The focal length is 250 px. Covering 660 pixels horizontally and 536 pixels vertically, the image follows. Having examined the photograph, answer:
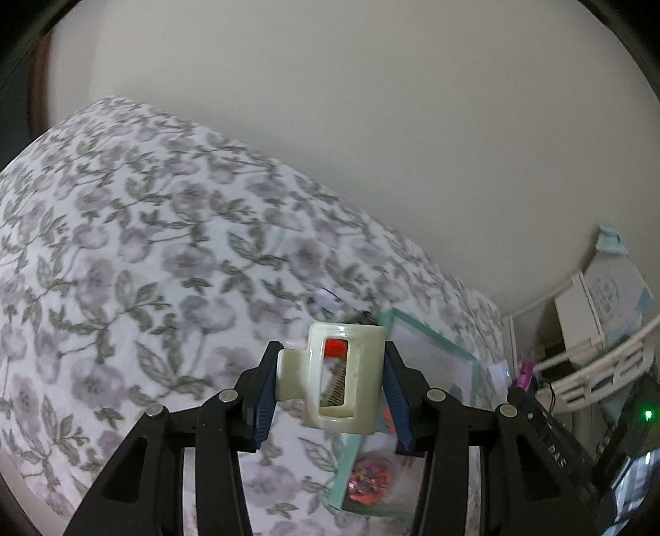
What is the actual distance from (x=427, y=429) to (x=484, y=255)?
0.573m

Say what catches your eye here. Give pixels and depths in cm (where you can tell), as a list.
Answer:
- floral cover (123, 264): 24.1 cm
- cream plastic clip (334, 378)

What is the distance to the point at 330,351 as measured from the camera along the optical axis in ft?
0.383

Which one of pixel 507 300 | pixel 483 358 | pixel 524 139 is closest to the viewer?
pixel 524 139

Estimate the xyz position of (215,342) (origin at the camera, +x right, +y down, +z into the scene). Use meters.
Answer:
(-0.129, 0.068, 0.262)

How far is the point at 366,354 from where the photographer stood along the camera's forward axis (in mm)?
111

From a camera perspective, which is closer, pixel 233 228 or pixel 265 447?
pixel 265 447

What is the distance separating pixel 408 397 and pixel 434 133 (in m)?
0.449

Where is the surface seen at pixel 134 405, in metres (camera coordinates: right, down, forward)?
(-0.202, 0.127, 0.183)

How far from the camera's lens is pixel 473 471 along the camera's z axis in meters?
0.323

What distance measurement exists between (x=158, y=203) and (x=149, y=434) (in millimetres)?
355

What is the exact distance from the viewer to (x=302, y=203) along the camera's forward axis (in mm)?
433

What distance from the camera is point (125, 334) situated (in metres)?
0.211

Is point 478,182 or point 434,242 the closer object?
point 478,182

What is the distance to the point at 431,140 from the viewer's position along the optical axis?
0.376 m

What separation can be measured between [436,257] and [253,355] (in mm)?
463

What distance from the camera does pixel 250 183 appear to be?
1.315ft

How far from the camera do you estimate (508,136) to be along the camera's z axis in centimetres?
32.1
